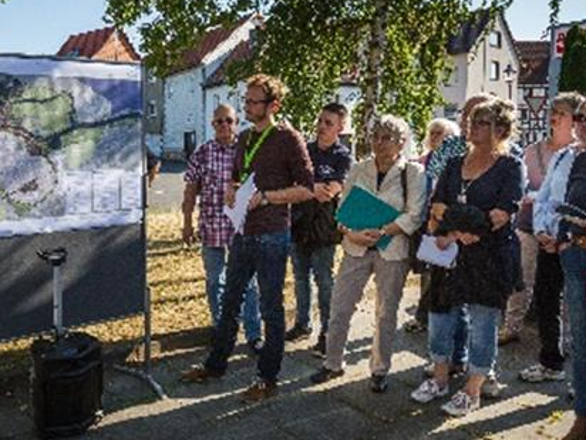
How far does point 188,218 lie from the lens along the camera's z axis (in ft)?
18.8

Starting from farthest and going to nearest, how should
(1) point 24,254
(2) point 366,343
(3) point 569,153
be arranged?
(2) point 366,343 → (3) point 569,153 → (1) point 24,254

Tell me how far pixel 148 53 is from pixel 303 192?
3434 millimetres

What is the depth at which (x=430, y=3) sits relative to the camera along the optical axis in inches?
298

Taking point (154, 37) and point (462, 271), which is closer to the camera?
point (462, 271)

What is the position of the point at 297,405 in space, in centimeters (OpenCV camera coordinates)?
(1, 137, 453)

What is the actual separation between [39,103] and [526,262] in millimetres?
4623

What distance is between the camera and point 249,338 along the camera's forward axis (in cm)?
548

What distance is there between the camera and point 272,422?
4.22 metres

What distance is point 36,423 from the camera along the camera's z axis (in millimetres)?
3714

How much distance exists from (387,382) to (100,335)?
263cm

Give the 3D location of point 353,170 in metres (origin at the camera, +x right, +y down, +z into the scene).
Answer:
(0.44, -0.39, 4.80)

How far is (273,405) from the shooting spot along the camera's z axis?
14.7ft

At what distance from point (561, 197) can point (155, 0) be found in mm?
4468

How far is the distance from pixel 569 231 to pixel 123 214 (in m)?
3.13

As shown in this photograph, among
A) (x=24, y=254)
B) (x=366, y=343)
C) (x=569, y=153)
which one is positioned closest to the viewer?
(x=24, y=254)

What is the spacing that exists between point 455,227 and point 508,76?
160 feet

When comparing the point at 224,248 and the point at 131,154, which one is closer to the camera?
the point at 131,154

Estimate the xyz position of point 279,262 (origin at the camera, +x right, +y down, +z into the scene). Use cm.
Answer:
(-12, 31, 448)

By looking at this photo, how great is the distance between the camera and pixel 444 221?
433cm

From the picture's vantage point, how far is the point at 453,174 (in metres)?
4.48

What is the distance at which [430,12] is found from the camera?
7679 millimetres

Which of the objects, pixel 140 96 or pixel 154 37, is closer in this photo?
pixel 140 96
